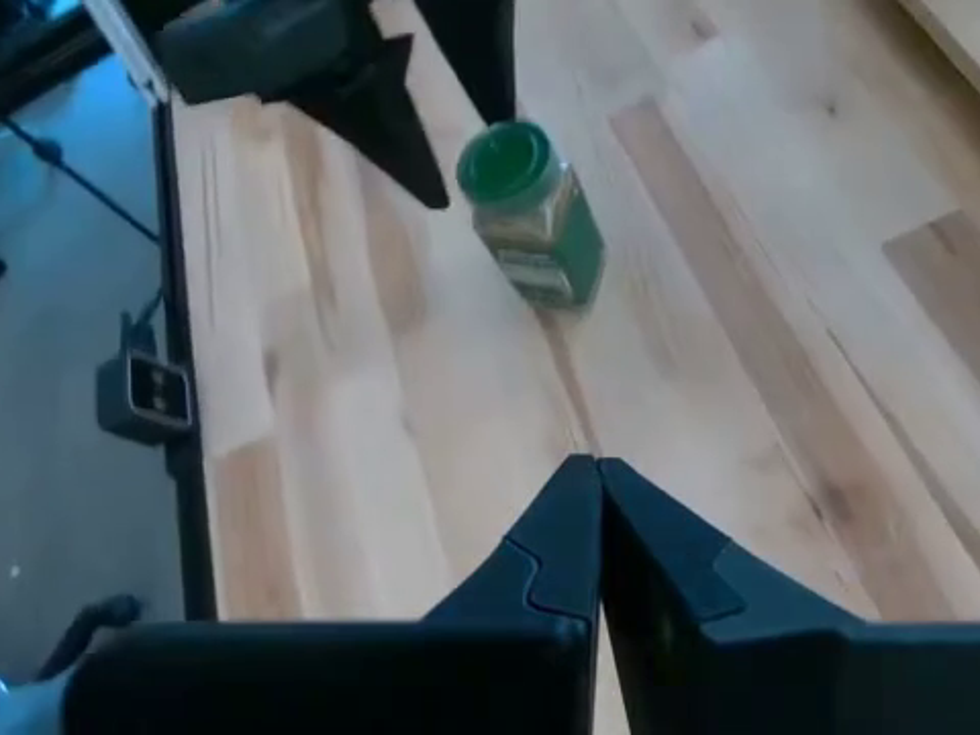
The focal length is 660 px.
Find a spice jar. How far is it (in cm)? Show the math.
Position in the image: (533, 223)
Edges: (481, 238), (585, 196)
Size in pixels = sqrt((585 - 481)^2 + (238 - 196)^2) = 112 px
Real size: about 5.3 cm
Distance = focal length * real size / size in pixels = 660 * 5.3 / 112 = 31.2 cm
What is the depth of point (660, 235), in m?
0.373
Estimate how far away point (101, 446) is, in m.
1.463
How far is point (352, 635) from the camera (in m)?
0.035
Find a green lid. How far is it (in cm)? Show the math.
Position in the image: (507, 154)
Edges: (459, 167), (550, 158)
Size in pixels = sqrt((550 - 459)^2 + (167 - 158)^2) = 91 px
Real size: about 4.1 cm
Distance = focal length * real size / size in pixels = 660 * 4.1 / 91 = 29.7 cm
